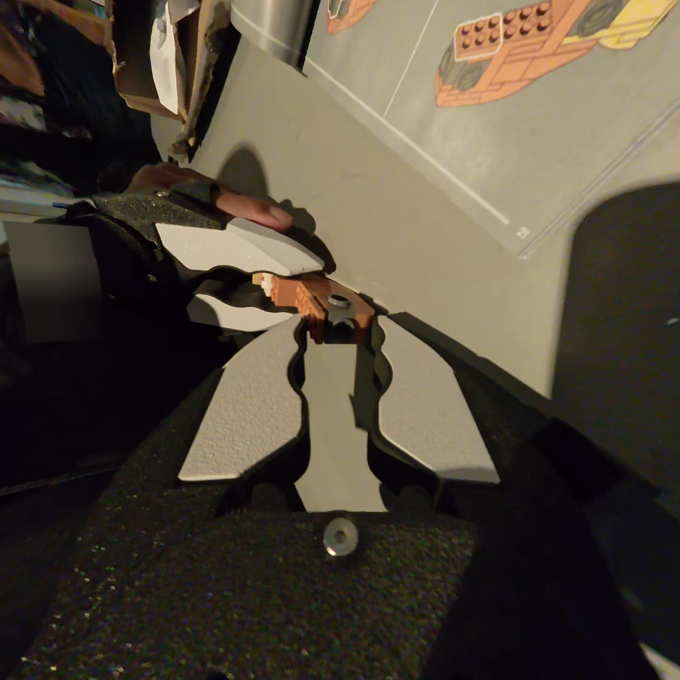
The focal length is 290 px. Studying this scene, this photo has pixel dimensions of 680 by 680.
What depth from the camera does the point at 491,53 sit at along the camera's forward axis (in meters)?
0.10

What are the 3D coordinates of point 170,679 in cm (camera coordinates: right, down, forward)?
(-2.1, 4.3, 3.6)

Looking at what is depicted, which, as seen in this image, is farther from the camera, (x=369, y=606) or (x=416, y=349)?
(x=416, y=349)

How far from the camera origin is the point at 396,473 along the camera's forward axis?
7.0 centimetres

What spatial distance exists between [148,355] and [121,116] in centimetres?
154.2

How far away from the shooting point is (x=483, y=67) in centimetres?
9.8

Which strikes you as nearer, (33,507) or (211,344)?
(33,507)

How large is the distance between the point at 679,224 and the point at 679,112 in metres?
0.03

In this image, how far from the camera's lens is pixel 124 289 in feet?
0.60

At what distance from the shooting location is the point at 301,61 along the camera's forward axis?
178 mm

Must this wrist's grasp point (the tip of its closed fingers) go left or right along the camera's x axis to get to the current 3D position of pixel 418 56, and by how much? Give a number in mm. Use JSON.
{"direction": "right", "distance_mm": 32}

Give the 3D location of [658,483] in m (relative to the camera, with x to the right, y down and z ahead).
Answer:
(0.087, 0.039, 0.078)

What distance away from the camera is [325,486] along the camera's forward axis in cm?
21.8

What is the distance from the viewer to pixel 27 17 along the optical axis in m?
1.05

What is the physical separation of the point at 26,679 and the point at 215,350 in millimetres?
305

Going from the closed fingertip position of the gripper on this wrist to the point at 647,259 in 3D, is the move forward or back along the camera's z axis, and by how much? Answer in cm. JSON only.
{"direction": "back", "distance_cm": 6.9}

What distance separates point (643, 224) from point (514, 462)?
7.2cm

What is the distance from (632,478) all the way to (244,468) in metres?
0.11

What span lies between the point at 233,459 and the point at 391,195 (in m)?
0.13

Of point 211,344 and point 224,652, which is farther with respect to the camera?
point 211,344

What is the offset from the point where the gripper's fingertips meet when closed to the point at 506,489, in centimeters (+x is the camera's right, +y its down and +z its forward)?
(3.6, 4.2, -8.3)

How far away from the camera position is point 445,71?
0.356 ft

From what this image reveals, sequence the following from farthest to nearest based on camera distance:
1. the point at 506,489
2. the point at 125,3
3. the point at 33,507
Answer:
the point at 125,3
the point at 33,507
the point at 506,489

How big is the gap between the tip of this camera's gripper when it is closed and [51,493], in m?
0.23

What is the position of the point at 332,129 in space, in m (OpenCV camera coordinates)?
(-0.004, -0.123, 0.167)

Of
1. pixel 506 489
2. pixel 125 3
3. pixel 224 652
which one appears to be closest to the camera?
pixel 224 652

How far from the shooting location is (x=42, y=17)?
1.09 meters
